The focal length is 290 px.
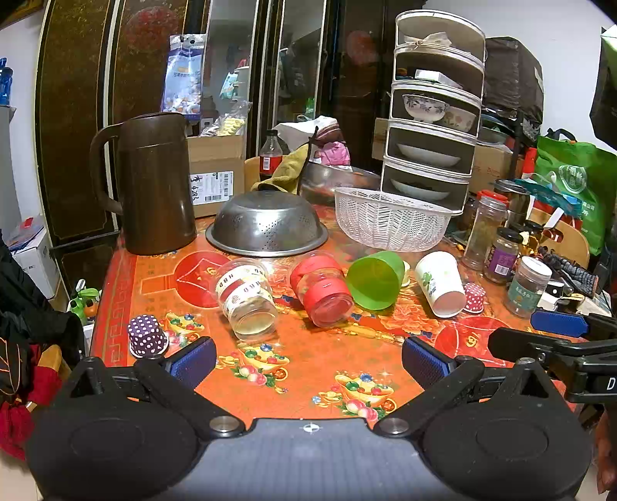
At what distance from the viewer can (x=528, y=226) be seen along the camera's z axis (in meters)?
0.536

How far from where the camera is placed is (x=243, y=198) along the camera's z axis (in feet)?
1.832

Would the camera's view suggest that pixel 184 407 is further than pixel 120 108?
No

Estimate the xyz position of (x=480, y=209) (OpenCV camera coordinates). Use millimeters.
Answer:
(332, -122, 468)

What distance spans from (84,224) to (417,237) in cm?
113.6

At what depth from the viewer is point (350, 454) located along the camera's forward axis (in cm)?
5.0

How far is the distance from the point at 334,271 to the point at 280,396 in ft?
0.515

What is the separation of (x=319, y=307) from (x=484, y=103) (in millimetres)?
1072

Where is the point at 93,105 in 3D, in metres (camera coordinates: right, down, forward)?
(-0.760, -0.593, 0.670)

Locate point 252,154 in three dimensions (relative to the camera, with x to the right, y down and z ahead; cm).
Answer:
(-22.7, -49.0, 110.2)

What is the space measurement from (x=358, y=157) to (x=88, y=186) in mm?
1258

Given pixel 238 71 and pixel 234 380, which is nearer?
pixel 234 380

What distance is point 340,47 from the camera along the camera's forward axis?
3.259 feet

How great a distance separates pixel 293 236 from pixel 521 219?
559mm

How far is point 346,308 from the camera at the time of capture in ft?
1.081

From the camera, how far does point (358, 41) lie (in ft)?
3.293

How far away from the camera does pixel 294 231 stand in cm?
51.7

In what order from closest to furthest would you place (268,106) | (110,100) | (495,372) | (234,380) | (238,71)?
(495,372), (234,380), (110,100), (238,71), (268,106)

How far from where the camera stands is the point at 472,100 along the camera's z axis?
47.4 centimetres

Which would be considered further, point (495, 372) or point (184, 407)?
point (495, 372)

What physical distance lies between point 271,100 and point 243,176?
60.6 centimetres

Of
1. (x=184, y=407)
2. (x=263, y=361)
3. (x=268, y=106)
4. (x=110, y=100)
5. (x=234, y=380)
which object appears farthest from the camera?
(x=268, y=106)

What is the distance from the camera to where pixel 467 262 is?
1.691 ft
